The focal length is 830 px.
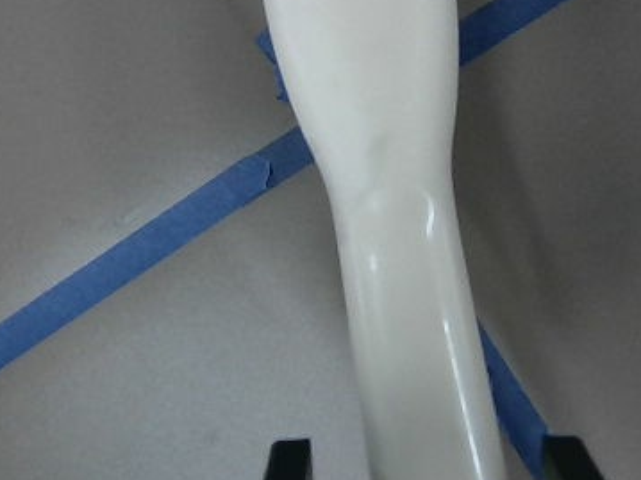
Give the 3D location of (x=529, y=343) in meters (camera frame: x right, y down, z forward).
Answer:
(0.053, 0.026, 0.211)

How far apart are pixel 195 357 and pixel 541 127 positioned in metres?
0.11

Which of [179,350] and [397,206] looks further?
[179,350]

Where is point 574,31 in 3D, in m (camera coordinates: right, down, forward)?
(0.064, -0.053, 0.205)

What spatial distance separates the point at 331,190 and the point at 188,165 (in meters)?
0.07

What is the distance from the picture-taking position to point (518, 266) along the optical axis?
210 mm

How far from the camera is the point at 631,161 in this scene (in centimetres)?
20.6

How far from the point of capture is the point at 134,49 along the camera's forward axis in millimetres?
215

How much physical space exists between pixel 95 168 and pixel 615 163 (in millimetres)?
133

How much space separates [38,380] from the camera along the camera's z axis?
0.731 feet

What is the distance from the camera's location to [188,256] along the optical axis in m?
0.22

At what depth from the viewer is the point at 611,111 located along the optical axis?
0.673ft

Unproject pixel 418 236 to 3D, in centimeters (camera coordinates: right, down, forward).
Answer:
(1.8, -0.1, 15.4)

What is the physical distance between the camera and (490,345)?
212 mm

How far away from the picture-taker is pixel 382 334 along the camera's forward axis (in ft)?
0.50

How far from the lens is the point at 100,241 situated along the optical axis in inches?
8.62

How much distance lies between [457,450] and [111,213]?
113mm

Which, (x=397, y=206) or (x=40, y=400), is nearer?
(x=397, y=206)

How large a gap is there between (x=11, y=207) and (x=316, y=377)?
91 mm

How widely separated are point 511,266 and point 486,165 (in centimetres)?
2.7
